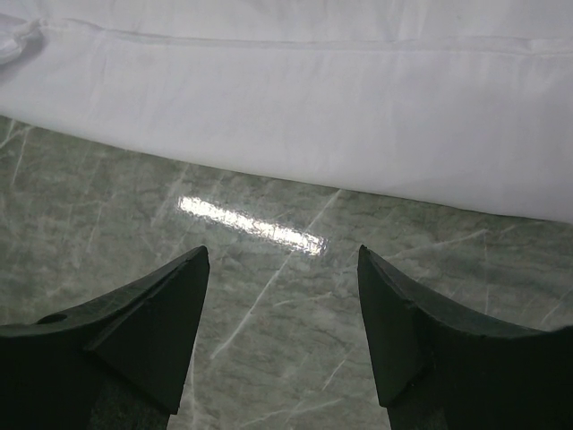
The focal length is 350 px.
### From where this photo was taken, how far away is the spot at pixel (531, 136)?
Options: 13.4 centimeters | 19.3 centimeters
19.3 centimeters

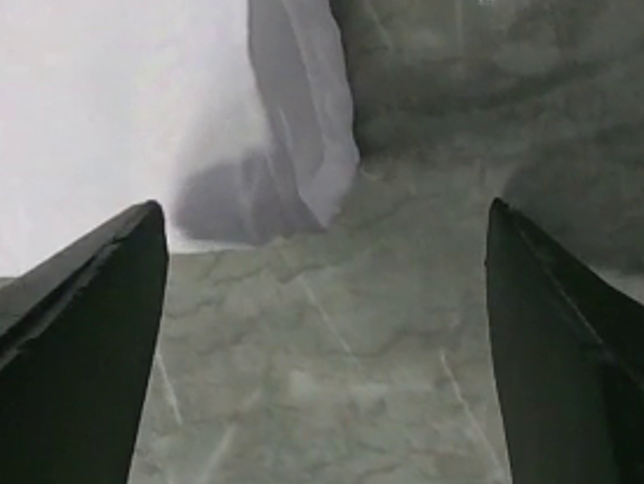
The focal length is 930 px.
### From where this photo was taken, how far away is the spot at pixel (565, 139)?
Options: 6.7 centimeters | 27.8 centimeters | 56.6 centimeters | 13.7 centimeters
13.7 centimeters

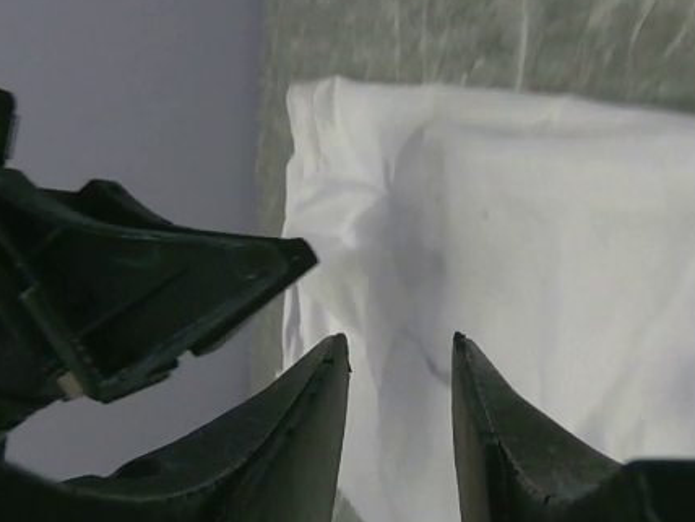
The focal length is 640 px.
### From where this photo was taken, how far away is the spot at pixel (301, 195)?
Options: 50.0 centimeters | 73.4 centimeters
50.0 centimeters

